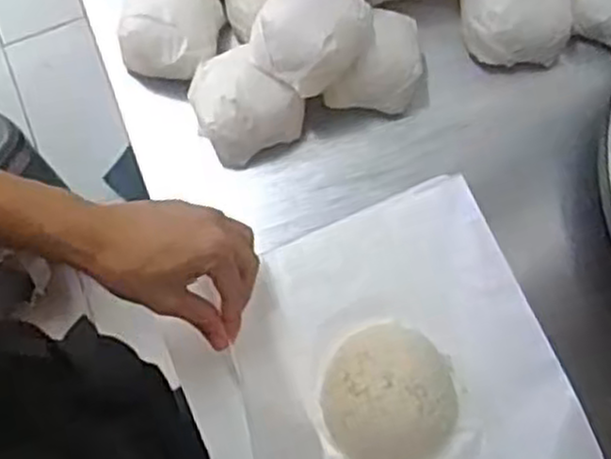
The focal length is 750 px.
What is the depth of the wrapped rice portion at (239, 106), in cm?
59.2
